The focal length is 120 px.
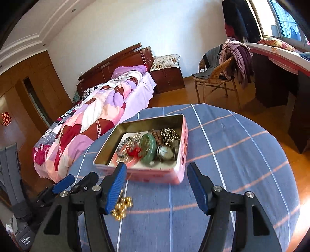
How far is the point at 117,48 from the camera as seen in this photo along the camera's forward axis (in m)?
1.88

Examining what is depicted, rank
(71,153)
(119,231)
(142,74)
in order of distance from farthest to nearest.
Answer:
(142,74) → (71,153) → (119,231)

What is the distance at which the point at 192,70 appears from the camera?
2045mm

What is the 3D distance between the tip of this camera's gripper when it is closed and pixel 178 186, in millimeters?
88

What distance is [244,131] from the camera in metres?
0.20

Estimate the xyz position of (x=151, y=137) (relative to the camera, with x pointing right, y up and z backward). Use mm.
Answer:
(-10, -8, -254)

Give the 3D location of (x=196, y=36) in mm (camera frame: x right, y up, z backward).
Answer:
(740, 1793, -1562)

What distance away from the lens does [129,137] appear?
309 millimetres

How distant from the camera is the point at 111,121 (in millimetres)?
743

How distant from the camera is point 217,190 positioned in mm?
70

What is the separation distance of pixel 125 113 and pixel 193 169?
0.94 m

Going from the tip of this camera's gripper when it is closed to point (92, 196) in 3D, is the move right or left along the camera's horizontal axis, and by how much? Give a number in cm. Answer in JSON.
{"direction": "left", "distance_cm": 4.3}

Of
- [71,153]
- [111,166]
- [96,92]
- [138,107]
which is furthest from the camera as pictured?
[96,92]

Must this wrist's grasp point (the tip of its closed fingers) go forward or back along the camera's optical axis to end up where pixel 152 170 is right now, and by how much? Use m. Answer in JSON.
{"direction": "forward", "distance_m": 0.050}

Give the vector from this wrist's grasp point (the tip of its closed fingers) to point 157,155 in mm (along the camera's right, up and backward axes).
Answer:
(2, -6, -100)

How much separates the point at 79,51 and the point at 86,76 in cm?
72.2

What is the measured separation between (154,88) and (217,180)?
208.5 centimetres

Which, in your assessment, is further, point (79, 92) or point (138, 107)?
point (79, 92)

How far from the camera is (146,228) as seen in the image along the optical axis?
0.14m

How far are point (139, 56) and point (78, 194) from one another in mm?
2288

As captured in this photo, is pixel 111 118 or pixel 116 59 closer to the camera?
pixel 111 118

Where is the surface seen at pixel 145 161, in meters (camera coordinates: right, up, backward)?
(-0.023, -0.055, -0.231)

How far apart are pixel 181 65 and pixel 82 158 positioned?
230.1cm

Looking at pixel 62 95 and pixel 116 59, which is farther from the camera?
pixel 62 95

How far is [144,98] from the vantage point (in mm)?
1429

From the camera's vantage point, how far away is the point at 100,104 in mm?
866

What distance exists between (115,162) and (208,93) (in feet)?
5.38
